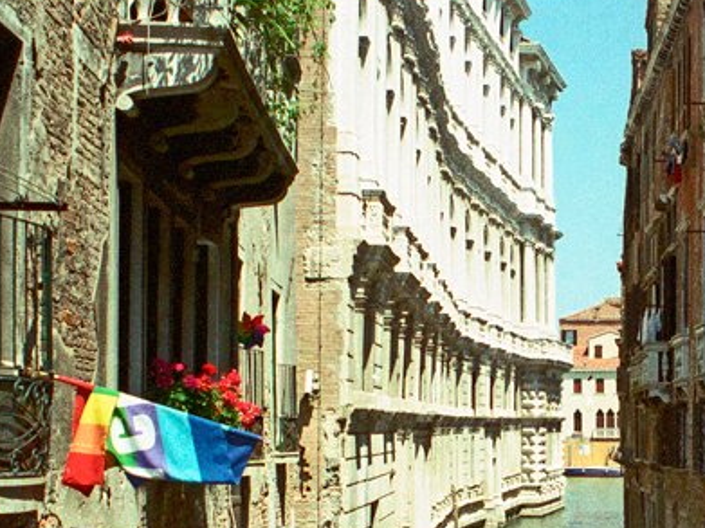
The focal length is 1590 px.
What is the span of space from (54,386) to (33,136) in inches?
47.6

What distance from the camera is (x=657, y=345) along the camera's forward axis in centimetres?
2954

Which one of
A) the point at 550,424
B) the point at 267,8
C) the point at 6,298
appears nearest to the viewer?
the point at 6,298

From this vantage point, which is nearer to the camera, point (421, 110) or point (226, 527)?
point (226, 527)

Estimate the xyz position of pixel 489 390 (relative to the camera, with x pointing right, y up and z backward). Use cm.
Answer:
(390, -360, -4507)

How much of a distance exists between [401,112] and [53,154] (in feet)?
61.8

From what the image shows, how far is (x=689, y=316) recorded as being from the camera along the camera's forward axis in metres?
26.2

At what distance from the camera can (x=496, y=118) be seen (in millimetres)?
45414

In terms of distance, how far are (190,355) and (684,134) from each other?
54.9 ft

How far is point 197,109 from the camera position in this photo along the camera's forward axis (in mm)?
10732

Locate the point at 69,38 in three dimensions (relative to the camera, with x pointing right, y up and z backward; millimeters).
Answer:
(-1461, 1169, -8595)

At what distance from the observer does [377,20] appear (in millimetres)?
24044

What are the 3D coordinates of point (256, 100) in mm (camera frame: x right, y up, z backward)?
(-629, 1097, -10889)

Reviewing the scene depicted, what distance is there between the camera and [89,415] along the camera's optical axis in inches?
308

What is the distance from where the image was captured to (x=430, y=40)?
30127 millimetres

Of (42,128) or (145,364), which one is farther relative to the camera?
(145,364)

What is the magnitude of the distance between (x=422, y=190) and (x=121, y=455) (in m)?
22.6

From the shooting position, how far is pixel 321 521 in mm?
20452

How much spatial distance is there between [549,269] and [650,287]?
72.8ft

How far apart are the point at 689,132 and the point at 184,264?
16.4m

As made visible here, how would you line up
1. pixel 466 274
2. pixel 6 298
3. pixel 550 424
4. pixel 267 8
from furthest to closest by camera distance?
1. pixel 550 424
2. pixel 466 274
3. pixel 267 8
4. pixel 6 298

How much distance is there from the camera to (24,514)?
24.9ft

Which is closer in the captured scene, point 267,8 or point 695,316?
point 267,8
